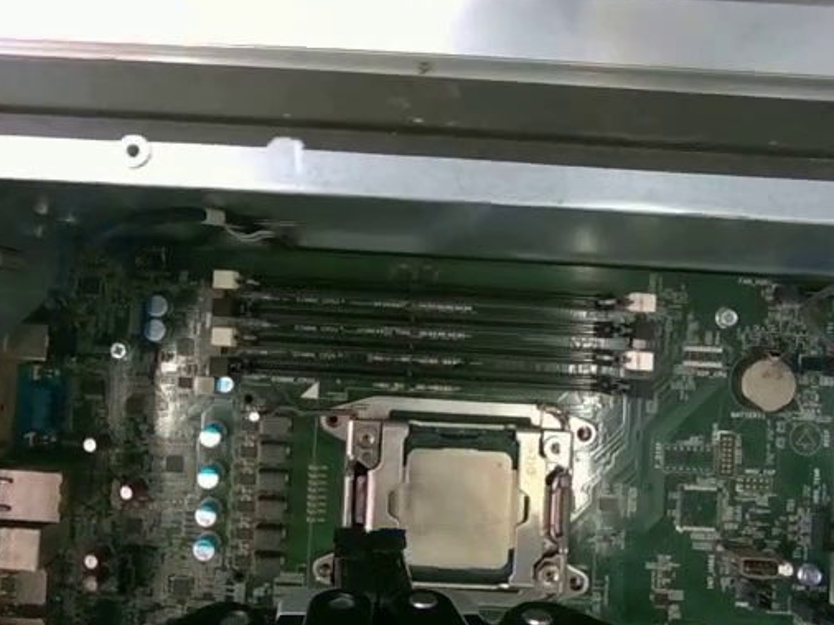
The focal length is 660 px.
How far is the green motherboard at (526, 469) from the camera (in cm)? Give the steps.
Actual size ≈ 29.4 cm
Endpoints: (49, 441), (831, 487)
Apparent size = √((831 − 49)² + (487 − 441)²) = 783 px
Depth = focal length × actual size ÷ apparent size = 660 × 29.4 ÷ 783 = 24.8 cm
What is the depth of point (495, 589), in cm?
23.7
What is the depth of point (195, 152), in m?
0.098
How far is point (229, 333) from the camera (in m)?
0.227
